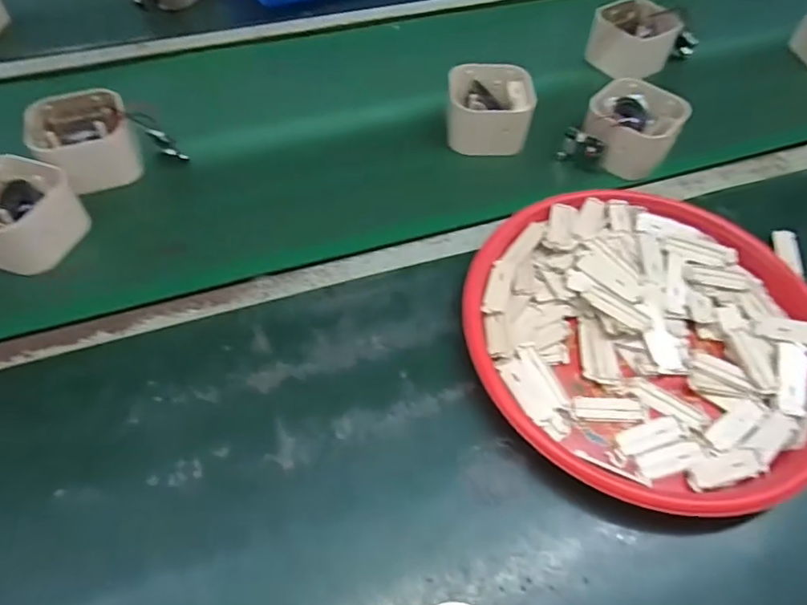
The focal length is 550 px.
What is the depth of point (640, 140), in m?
0.571
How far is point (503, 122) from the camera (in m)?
0.581
